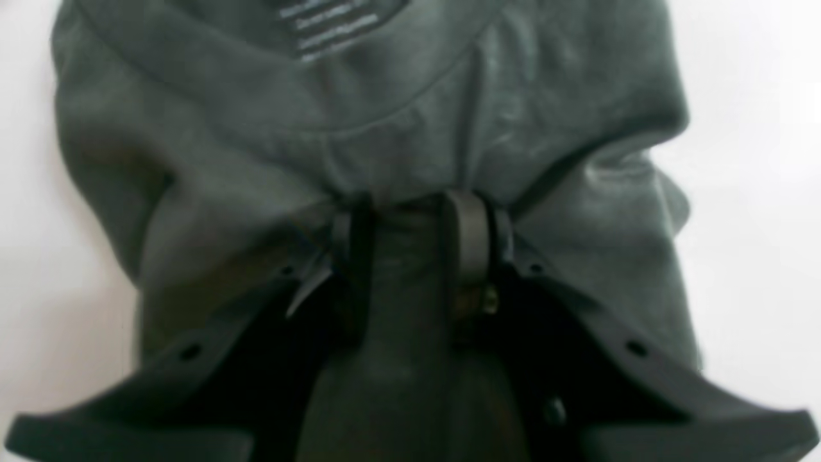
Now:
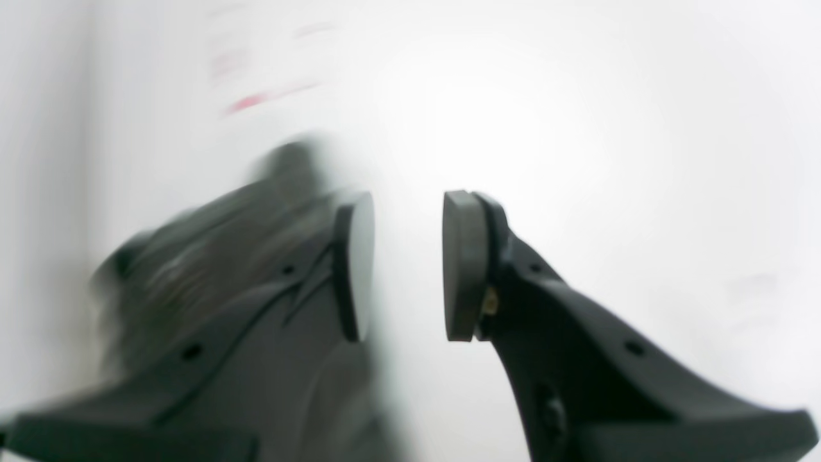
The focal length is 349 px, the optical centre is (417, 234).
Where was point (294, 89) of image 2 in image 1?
out of view
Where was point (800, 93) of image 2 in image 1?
out of view
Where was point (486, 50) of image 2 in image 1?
out of view
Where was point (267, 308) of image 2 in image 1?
on the gripper
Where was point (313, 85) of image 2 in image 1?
out of view
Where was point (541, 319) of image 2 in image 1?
on the gripper
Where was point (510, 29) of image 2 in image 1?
out of view
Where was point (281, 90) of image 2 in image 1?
out of view
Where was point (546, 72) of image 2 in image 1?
out of view
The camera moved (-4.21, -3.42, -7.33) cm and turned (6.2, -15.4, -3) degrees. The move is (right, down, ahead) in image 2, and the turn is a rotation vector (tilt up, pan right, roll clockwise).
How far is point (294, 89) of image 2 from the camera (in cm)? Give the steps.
In image 1: out of view, so can't triangulate
Estimated depth ≈ 25.9 cm
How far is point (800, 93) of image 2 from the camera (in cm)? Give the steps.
In image 1: out of view, so can't triangulate
Estimated depth ≈ 15.6 cm
